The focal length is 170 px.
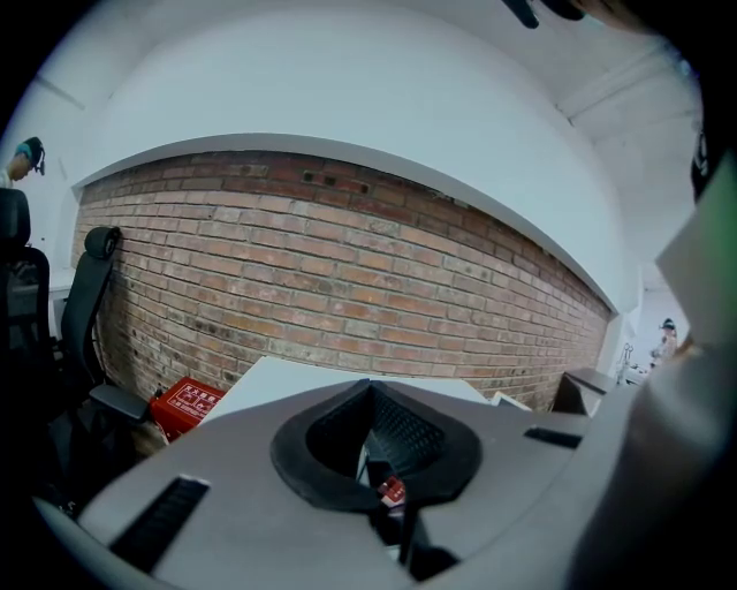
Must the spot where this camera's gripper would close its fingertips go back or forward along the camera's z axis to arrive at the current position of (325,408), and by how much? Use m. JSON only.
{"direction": "back", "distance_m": 0.040}

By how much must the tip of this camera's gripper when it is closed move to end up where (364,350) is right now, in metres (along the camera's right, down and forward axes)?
(-0.026, 0.143, 0.478)

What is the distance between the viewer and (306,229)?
52.5cm

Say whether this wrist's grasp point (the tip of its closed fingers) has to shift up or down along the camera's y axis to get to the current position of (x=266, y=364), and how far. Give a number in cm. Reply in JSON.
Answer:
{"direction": "down", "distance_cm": 17.2}

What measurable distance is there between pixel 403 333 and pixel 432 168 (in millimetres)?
536

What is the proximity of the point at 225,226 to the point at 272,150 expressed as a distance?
304mm

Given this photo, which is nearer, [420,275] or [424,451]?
[424,451]

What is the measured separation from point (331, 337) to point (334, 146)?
1.932 ft

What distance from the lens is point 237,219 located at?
0.49 metres

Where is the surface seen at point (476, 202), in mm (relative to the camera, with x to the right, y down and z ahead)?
(374, -326, 514)

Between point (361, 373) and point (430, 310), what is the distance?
1.108 feet

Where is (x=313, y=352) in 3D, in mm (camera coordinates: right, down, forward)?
(-191, 197, 564)

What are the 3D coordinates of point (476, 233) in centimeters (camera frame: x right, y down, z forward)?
(42.3, -24.4, 60.8)

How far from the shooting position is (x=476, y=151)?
1.407ft

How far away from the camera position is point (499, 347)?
0.68 meters

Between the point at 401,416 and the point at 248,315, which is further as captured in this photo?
the point at 248,315

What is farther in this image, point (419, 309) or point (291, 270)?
point (419, 309)

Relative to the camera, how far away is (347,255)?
55.0cm

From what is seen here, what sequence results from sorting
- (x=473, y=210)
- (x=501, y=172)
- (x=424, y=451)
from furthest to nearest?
(x=473, y=210) > (x=501, y=172) > (x=424, y=451)

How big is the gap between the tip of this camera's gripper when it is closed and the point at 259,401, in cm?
40.3

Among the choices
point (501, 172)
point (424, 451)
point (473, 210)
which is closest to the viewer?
point (424, 451)

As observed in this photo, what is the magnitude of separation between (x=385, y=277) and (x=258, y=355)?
52.5cm

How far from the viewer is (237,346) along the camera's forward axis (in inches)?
20.66

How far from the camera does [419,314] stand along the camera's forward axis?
60.4cm

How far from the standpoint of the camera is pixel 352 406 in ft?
0.28

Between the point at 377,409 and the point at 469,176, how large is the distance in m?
0.63

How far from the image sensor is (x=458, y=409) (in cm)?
6.6
